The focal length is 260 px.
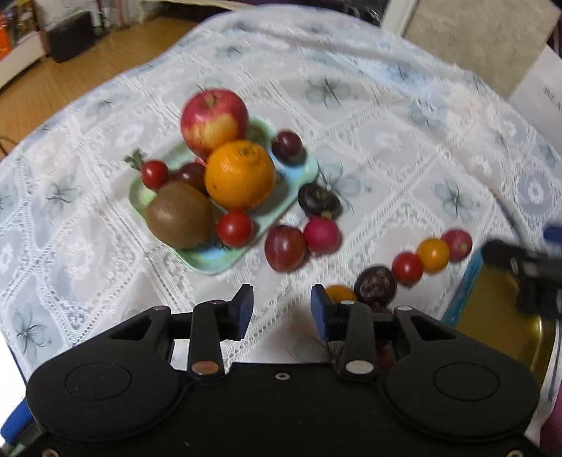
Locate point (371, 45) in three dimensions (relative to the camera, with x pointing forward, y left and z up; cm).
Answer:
(43.1, -18.4, 38.9)

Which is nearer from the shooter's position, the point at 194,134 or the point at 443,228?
the point at 194,134

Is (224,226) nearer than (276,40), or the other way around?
(224,226)

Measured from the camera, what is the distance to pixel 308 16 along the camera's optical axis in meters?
0.515

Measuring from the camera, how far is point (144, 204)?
0.243m

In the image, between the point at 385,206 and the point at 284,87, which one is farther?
the point at 284,87

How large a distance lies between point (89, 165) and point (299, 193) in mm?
279

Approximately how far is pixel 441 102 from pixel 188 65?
1.583ft

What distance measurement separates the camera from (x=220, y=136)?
23.5 centimetres

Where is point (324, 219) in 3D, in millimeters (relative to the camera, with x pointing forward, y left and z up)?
(239, -37, 9)

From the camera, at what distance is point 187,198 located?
213mm

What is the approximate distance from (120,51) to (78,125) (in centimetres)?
149.9

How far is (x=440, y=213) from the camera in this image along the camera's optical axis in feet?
0.933

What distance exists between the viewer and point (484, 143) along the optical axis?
1.077 feet

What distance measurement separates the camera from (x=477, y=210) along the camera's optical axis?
30.0 centimetres

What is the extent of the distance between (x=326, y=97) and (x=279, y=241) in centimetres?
24.9

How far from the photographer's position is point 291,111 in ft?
1.094
